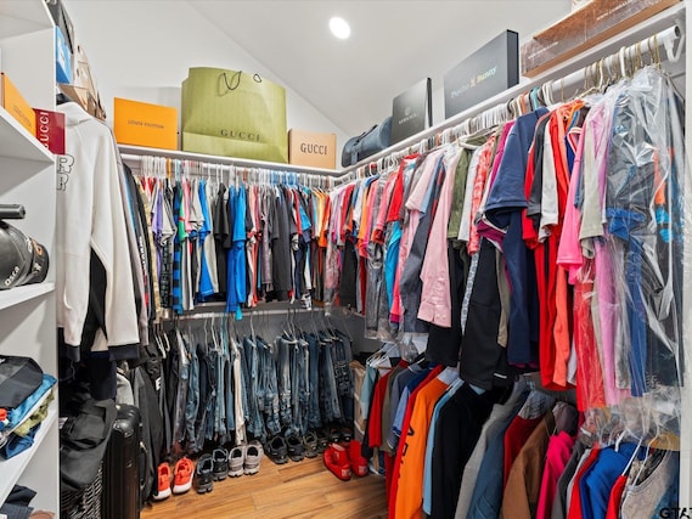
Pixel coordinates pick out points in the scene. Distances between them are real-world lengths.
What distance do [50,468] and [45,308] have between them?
42 cm

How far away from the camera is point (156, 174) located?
2085 millimetres

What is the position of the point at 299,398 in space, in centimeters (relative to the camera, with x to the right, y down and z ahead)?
(-32, 95, 236)

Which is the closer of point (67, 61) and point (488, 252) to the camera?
point (488, 252)

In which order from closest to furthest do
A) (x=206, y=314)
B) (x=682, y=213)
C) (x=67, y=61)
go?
(x=682, y=213) → (x=67, y=61) → (x=206, y=314)

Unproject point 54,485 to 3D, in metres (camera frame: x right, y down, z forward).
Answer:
(-0.76, 0.59, 0.87)

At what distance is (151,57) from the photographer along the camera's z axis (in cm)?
229

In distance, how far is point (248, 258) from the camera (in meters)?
2.11

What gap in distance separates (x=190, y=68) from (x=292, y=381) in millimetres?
2176

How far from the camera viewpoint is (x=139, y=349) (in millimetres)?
1017

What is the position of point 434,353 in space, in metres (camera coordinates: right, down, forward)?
(0.29, 0.31, 1.17)

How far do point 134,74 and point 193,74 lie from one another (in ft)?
1.58

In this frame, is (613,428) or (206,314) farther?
(206,314)

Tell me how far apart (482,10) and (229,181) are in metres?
1.73

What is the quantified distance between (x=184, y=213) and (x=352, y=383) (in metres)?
1.62

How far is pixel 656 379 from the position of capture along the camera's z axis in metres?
0.78

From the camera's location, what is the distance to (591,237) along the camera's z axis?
84 cm

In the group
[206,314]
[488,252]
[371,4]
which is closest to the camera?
[488,252]

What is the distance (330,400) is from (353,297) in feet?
3.21

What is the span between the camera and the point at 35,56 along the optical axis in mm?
902

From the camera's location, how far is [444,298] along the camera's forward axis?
1.13m

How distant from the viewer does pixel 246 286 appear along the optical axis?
2.12 m
